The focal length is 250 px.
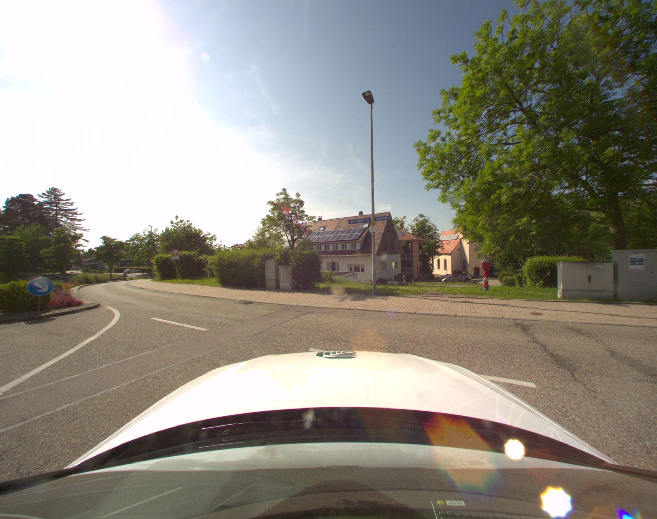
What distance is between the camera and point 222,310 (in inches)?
313

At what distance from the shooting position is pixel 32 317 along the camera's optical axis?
7.79 meters

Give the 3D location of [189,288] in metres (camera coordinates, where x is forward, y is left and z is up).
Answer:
(16.03, 9.39, -1.96)

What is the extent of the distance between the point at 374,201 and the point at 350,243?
26.6 metres

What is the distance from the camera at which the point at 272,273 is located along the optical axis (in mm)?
12617

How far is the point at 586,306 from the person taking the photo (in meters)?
6.35

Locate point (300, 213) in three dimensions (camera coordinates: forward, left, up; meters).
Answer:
(12.83, 1.71, 2.31)

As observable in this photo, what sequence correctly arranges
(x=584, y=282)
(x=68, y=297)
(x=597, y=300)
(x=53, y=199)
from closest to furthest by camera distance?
(x=597, y=300) → (x=584, y=282) → (x=68, y=297) → (x=53, y=199)

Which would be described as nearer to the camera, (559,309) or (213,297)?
(559,309)

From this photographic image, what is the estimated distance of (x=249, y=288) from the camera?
13.3 m

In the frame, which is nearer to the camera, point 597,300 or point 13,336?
point 13,336

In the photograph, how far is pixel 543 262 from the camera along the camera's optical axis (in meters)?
13.8

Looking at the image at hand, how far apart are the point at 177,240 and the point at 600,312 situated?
39.3m

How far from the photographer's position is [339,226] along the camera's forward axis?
136 feet

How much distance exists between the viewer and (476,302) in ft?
24.3

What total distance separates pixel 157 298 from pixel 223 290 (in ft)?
9.65

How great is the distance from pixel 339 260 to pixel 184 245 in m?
22.4

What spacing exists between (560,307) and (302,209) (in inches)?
404

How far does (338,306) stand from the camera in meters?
7.96

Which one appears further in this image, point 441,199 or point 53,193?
point 53,193

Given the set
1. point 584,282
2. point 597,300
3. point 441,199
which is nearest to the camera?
point 597,300

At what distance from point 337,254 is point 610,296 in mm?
30946

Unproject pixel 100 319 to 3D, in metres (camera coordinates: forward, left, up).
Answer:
(7.20, 6.81, -1.77)
